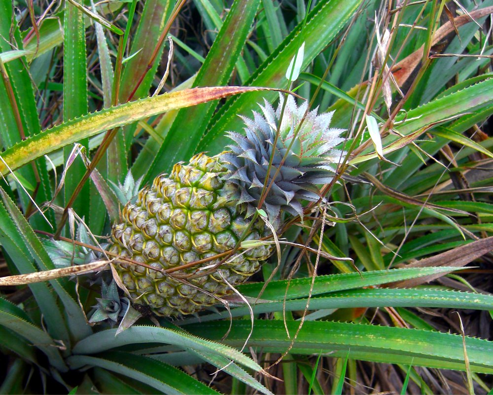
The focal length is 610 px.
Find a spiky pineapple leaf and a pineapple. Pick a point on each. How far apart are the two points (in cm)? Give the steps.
Spiky pineapple leaf: pixel (334, 283), depth: about 61.0 cm
Pineapple: pixel (222, 209), depth: about 55.8 cm
Gap in the image plane: about 13.3 cm
Depth gap = 61.0 - 55.8 = 5.2 cm
Total distance = sqrt(gap in the image plane^2 + depth gap^2) = sqrt(13.3^2 + 5.2^2) = 14.3 cm
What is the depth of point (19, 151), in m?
0.538
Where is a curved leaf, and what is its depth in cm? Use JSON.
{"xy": [158, 336], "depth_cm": 54.7}
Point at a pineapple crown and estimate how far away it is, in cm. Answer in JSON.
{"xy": [290, 169], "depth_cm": 55.4}
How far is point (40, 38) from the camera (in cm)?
77.0
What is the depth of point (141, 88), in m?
0.708
